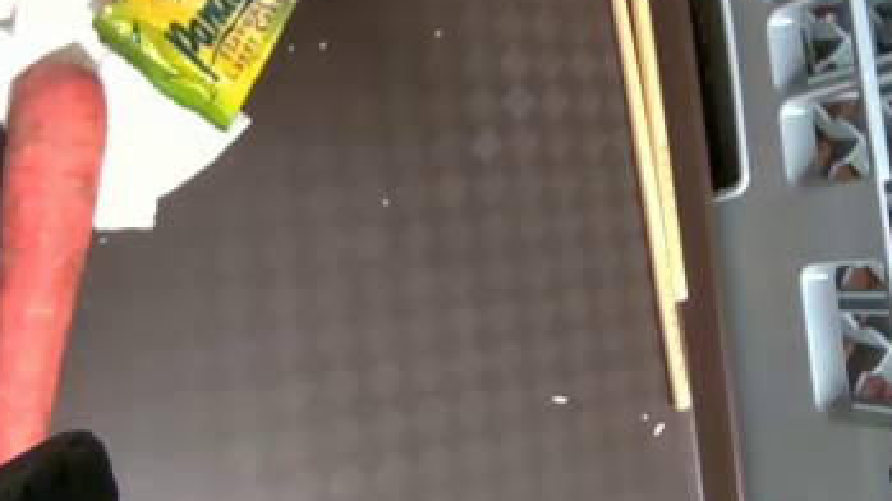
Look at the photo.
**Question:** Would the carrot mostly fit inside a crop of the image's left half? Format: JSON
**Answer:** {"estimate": "yes"}

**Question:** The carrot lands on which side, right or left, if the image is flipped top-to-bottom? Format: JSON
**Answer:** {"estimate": "left"}

